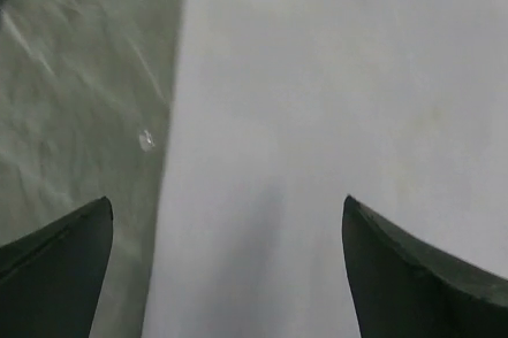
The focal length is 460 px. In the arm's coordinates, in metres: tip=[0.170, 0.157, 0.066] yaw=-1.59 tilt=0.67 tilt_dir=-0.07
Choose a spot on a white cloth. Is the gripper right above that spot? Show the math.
White cloth: pixel (391, 44)
Where the gripper would land: (225, 168)
Error right in the image ≈ 0.072 m
Error up in the image ≈ 0.055 m
Image right, in the arm's axes = (cos(yaw), sin(yaw)) = (cos(-1.59), sin(-1.59)) = (-0.019, -1.000)
Image up, in the arm's axes = (-sin(yaw), cos(yaw)) = (1.000, -0.019)
Move = error right × image right + error up × image up = 0.072 × (-0.019, -1.000) + 0.055 × (1.000, -0.019) = (0.054, -0.073) m
Target = tip + move = (0.170, 0.157) + (0.054, -0.073) = (0.224, 0.084) m
Distance to move = √(0.054² + (-0.073)²) = 0.091 m
Lined up (within 0.02 m)? 0.091 ≥ 0.02, so no
